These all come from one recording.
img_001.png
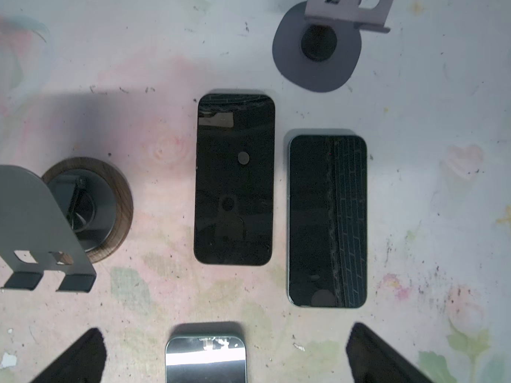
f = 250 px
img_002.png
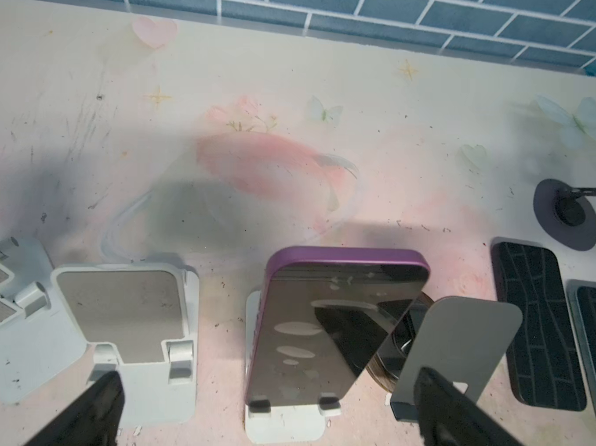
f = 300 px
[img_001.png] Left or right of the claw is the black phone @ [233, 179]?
Pretty sure it's right.
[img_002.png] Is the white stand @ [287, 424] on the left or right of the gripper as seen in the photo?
I'm going with right.
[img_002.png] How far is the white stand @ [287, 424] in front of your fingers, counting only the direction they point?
Roughly 7.6 centimetres ahead of the tips.
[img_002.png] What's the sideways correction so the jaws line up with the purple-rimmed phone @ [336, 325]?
Maybe 3.2 centimetres right.
